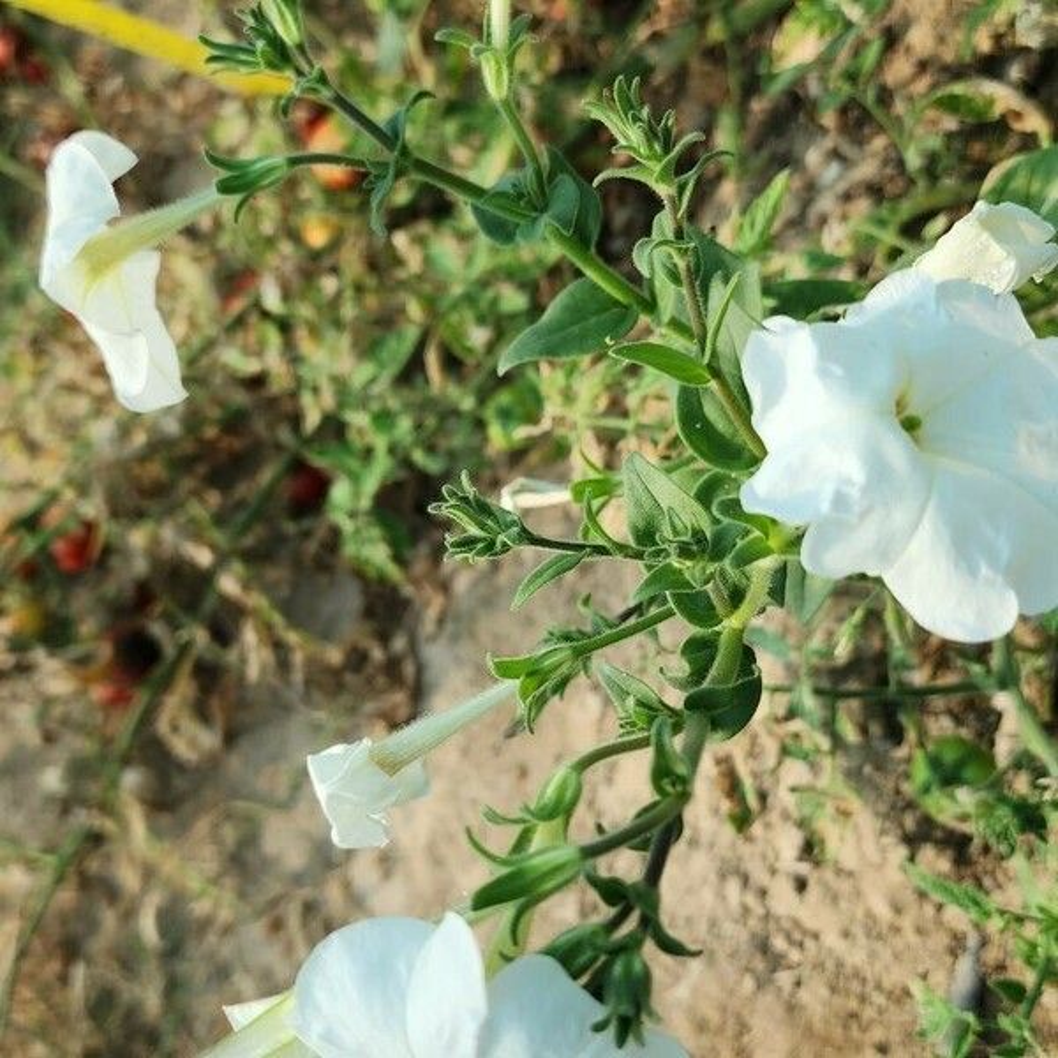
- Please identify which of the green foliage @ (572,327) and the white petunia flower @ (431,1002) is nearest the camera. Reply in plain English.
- The white petunia flower is nearer.
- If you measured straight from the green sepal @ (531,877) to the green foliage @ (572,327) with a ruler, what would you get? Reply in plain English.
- Looks like 5.6 inches.
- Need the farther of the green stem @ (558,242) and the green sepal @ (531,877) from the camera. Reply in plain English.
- The green stem, it's more distant.
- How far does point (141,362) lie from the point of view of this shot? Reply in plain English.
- Point (141,362) sits about 17.3 inches away.
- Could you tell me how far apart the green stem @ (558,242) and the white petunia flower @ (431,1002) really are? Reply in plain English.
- approx 6.6 inches
